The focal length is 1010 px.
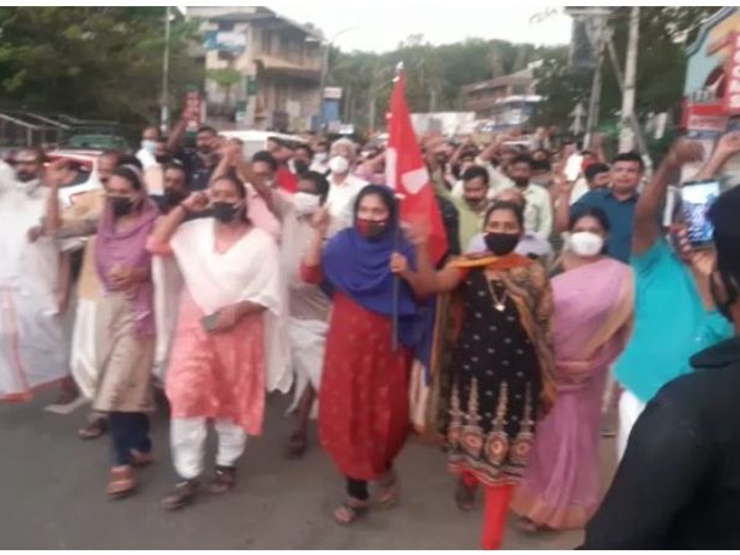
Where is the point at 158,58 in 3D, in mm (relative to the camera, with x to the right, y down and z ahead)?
(-5735, -5933, 27232)

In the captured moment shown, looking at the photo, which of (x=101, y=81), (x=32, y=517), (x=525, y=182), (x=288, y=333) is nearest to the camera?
(x=32, y=517)

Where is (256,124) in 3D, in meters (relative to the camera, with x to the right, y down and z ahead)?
(-5.53, -7.48, 49.20)

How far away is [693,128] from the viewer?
11330mm

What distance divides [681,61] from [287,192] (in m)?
20.2

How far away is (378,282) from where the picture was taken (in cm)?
397

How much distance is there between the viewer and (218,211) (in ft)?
13.7

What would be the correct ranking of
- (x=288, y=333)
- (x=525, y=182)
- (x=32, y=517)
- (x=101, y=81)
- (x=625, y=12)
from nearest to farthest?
1. (x=32, y=517)
2. (x=288, y=333)
3. (x=525, y=182)
4. (x=625, y=12)
5. (x=101, y=81)

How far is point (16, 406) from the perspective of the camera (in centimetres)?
540

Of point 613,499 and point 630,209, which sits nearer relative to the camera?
point 613,499

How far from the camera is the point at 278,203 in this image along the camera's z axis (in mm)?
4831

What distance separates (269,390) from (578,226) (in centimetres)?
157

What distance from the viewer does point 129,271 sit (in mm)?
4239

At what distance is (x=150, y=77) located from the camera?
1065 inches

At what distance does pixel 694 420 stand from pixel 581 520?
8.64 feet

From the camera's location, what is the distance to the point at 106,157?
5363 millimetres

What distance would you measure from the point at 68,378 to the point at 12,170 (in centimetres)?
115

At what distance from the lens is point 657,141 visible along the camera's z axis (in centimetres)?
1773

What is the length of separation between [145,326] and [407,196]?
1.29m

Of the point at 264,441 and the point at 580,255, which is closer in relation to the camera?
the point at 580,255

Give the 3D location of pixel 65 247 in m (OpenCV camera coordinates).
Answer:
(-1.56, -0.16, 5.14)

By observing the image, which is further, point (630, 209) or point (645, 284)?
point (630, 209)

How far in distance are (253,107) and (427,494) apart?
45.5m
